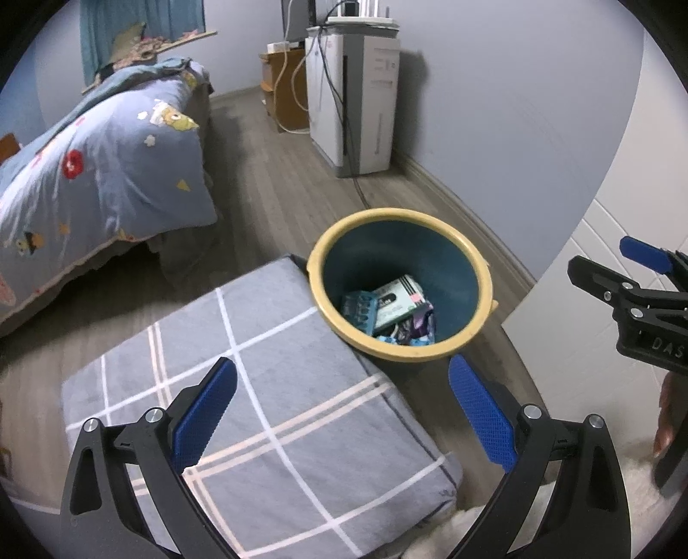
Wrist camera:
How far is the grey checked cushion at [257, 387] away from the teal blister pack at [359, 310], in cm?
about 24.7 cm
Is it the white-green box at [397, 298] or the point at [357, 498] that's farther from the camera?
the white-green box at [397, 298]
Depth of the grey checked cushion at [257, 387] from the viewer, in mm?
about 289 mm
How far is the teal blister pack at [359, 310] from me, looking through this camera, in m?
about 0.485 m
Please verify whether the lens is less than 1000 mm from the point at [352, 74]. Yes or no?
yes
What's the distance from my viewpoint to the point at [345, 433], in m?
about 0.257 m
